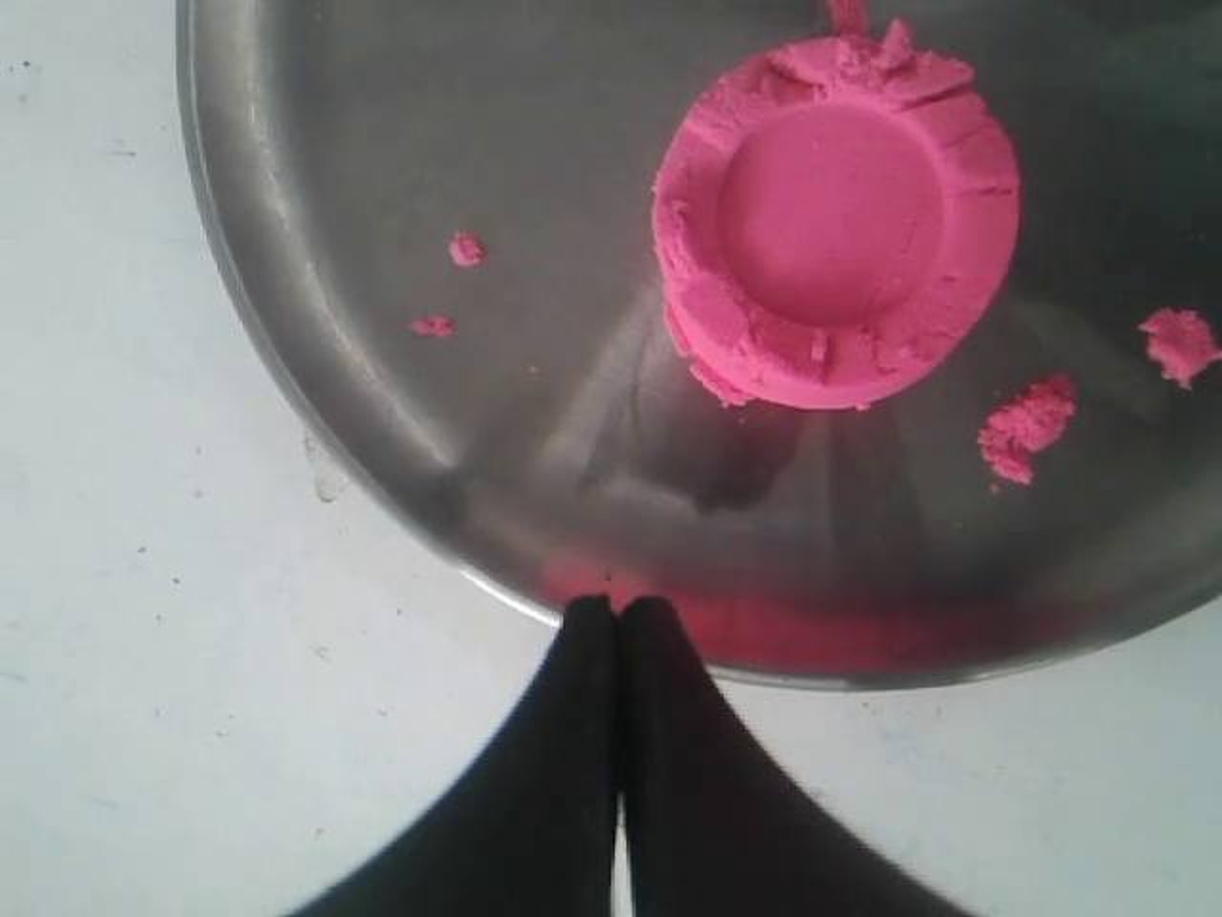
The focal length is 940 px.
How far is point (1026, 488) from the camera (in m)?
0.181
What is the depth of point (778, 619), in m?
0.186
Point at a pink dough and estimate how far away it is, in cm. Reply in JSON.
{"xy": [837, 186], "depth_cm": 16.3}
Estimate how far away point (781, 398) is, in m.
0.172
